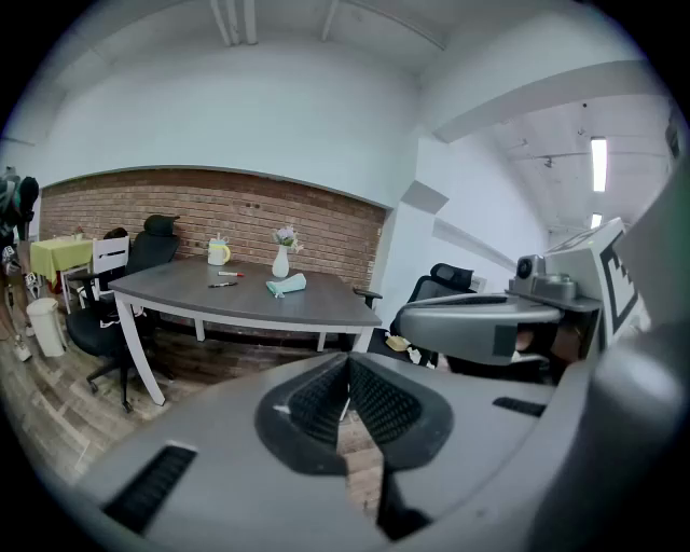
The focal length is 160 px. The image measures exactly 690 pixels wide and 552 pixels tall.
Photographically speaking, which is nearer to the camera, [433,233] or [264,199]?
[264,199]

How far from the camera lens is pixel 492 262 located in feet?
7.071

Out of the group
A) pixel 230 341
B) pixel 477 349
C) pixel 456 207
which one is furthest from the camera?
pixel 456 207

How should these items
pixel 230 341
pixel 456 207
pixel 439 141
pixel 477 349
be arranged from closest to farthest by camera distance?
pixel 477 349, pixel 439 141, pixel 230 341, pixel 456 207

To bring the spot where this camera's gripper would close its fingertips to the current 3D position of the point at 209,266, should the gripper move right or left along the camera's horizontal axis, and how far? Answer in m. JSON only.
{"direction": "left", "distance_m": 0.869}

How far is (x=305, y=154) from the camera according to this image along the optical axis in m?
0.999

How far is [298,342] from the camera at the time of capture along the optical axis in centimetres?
144.9

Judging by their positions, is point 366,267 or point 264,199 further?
point 366,267

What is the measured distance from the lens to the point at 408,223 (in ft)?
4.248

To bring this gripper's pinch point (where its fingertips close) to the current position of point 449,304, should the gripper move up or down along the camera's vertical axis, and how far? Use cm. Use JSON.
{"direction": "up", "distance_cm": 3.4}

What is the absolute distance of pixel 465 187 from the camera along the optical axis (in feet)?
4.807

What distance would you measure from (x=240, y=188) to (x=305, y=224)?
0.588 metres

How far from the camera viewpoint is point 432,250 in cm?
166.7

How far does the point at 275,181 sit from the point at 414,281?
1.456 metres

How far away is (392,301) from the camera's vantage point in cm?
141.9

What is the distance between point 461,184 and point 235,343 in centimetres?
282.4

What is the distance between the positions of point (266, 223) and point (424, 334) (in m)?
1.322

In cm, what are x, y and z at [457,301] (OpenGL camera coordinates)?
(7.6, -1.8, -9.8)

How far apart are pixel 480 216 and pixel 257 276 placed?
7.962 feet

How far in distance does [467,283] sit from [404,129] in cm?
143.7

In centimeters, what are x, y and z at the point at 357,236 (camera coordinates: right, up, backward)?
(9.8, 33.5, -139.8)

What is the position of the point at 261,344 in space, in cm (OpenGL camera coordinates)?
(-78.7, -64.8, -134.8)

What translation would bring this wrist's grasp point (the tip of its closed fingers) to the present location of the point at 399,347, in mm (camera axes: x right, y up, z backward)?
(333, -415, -857)

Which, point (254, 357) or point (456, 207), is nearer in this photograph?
point (254, 357)

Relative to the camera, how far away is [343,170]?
3.631ft

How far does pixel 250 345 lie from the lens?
131.2 cm

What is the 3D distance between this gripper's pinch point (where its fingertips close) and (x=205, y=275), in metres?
0.947
